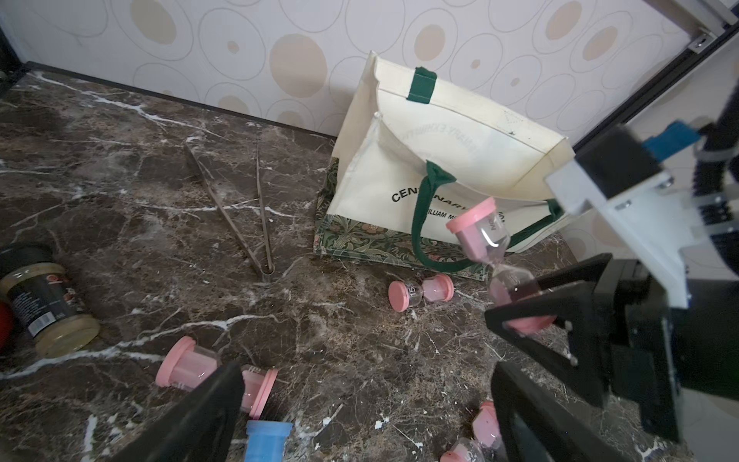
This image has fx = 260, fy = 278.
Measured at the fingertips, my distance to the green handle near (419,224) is 8.7 inches.
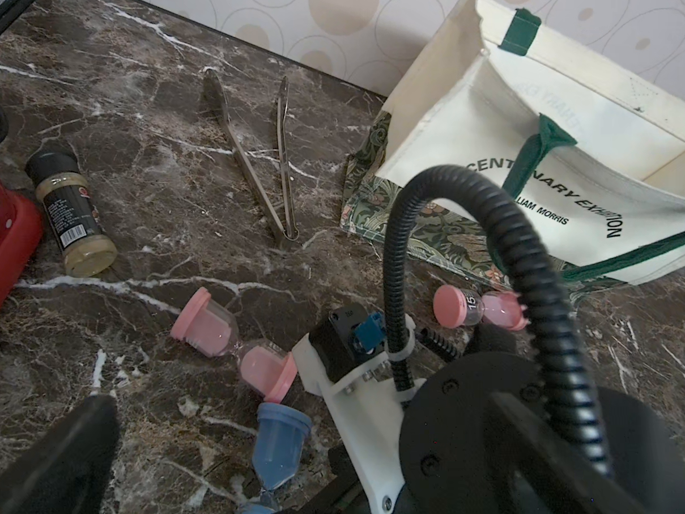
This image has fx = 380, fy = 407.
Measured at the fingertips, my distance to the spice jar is 11.4 inches.
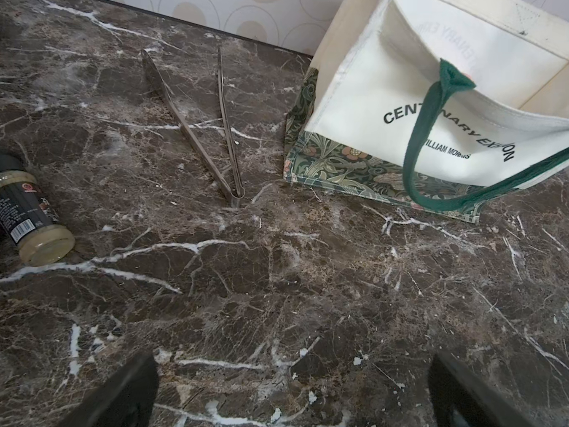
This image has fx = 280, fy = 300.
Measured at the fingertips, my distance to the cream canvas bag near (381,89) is 10.4 inches.
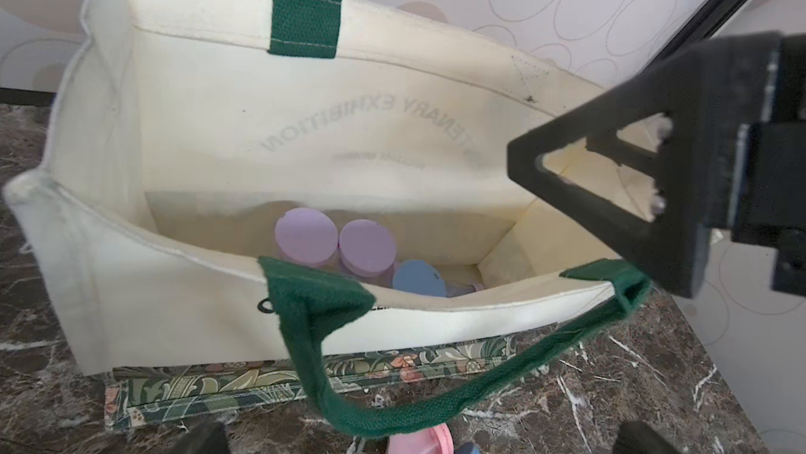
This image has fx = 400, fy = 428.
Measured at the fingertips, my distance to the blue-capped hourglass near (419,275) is 8.1 inches.
